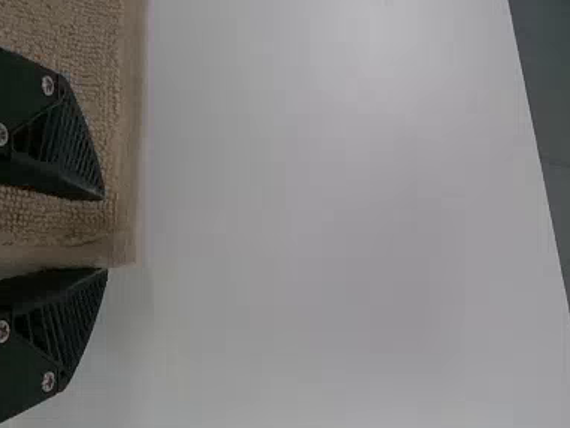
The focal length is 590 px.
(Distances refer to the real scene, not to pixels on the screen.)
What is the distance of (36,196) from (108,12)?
0.267 ft

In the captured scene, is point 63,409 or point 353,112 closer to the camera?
point 63,409

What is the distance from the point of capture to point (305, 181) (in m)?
0.251

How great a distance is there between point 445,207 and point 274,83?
9.9cm

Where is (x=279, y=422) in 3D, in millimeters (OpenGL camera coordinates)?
(-2, -76, -213)

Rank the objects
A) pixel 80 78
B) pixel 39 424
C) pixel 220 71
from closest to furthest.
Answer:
pixel 39 424
pixel 80 78
pixel 220 71

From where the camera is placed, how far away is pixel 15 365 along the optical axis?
0.425ft

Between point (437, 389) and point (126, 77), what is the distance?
17.8cm

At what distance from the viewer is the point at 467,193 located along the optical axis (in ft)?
0.942

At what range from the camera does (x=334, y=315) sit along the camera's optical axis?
0.236 m

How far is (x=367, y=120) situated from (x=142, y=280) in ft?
0.425

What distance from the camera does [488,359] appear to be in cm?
26.0

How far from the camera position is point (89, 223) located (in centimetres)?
20.4

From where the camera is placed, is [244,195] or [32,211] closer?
[32,211]

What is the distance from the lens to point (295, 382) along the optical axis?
0.220 meters

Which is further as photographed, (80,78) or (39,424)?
(80,78)

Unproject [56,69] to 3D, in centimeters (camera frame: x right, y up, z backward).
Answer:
(-8.3, 5.2, -21.7)

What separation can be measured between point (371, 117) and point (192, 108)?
87 mm

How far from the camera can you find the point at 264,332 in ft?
0.727

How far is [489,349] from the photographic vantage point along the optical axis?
10.33 inches

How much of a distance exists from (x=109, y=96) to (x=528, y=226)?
8.27 inches

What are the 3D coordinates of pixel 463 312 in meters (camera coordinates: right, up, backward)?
(0.080, -0.044, -0.263)

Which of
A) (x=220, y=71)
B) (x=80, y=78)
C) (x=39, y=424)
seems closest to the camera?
(x=39, y=424)
